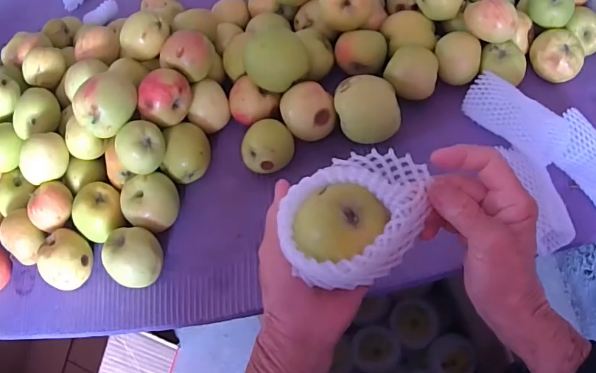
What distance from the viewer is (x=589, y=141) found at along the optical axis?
415mm

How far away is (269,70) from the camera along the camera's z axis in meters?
0.48

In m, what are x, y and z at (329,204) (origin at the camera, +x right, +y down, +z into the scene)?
(0.020, 0.011, 0.295)

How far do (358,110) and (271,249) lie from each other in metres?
0.21

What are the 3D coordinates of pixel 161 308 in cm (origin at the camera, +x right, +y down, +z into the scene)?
(-14.5, 12.8, 45.1)

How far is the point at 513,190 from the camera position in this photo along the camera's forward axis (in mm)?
278

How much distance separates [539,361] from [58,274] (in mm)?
460

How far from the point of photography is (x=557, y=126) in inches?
16.50

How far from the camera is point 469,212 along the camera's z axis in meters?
0.28

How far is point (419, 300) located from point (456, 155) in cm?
47.4

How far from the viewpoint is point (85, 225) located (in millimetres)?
471

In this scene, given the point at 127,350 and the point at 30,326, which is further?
the point at 127,350

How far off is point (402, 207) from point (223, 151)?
0.30m

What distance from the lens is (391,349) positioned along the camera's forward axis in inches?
26.63

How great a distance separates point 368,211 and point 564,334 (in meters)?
0.16

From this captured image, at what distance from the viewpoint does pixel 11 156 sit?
0.50m

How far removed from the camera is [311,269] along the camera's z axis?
11.23 inches

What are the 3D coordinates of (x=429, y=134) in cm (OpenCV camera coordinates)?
(14.8, -5.8, 49.4)

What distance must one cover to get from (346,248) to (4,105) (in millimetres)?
509
